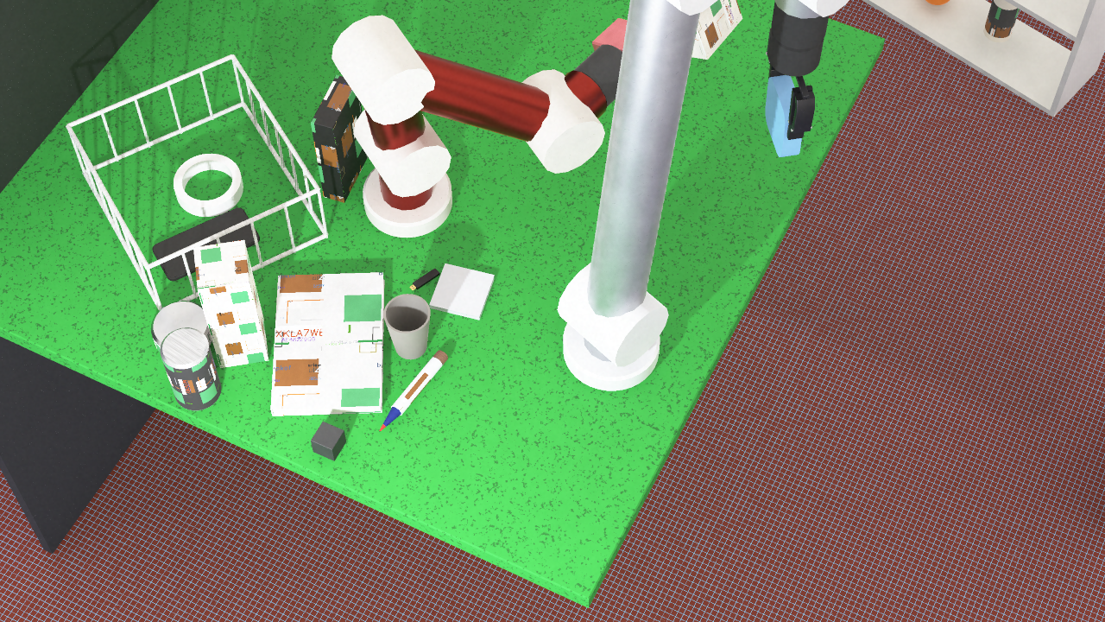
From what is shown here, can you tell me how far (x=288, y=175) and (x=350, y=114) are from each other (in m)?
0.17

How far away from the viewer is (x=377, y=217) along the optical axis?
2708 millimetres

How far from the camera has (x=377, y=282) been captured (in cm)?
266.2

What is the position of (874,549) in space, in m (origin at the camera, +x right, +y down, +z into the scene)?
(0.600, 0.444, 3.412)

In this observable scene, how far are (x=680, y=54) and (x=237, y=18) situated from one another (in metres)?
1.11

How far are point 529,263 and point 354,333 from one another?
11.18 inches

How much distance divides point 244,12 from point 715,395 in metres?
1.22

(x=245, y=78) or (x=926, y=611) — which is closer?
(x=245, y=78)

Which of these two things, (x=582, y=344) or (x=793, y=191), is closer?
(x=582, y=344)

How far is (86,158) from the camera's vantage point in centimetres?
265.7

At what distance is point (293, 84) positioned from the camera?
9.477 ft

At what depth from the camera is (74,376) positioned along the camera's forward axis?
321.6 centimetres

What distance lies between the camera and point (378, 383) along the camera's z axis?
2.57 metres

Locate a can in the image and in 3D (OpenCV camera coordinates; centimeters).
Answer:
(191, 369), at (-48.9, 7.9, 247.2)

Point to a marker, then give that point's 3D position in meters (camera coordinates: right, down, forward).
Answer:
[415, 387], at (-0.192, 0.107, 2.567)

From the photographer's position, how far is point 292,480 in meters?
3.49

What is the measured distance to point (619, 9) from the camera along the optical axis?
2975 mm

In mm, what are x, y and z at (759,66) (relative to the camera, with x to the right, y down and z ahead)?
(329, -390, 2909)

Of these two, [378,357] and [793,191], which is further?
[793,191]
